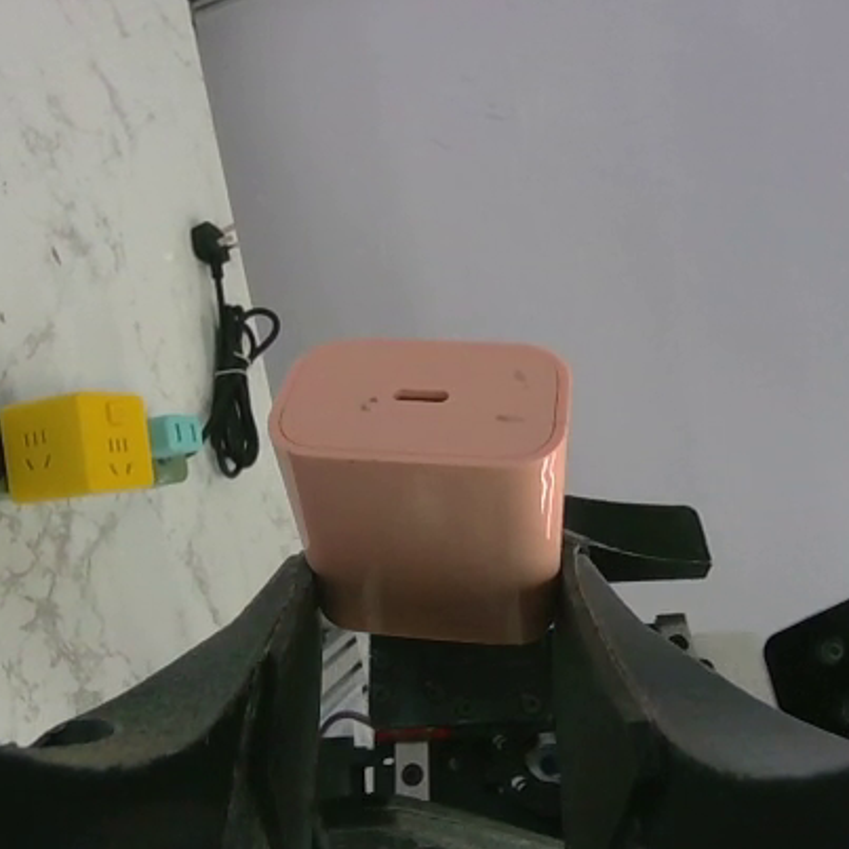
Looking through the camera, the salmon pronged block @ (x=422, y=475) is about 11.2 cm away.
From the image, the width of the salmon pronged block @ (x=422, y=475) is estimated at 4.0 cm.
